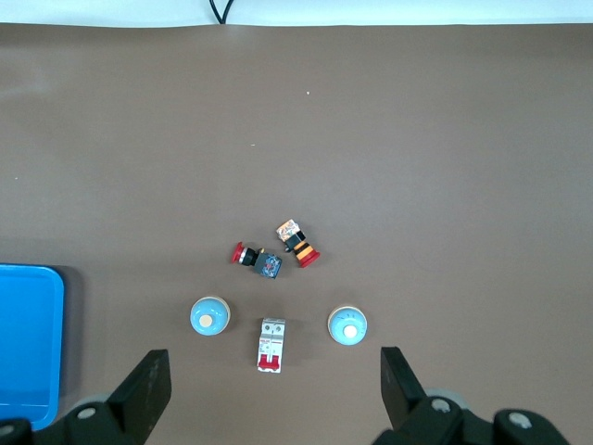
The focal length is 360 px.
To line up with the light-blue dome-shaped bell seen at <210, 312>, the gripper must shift left.
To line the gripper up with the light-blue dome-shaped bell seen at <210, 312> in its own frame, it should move 4.9 inches to the left and 5.0 inches down.
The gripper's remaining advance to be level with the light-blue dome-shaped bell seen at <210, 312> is 15.4 inches.
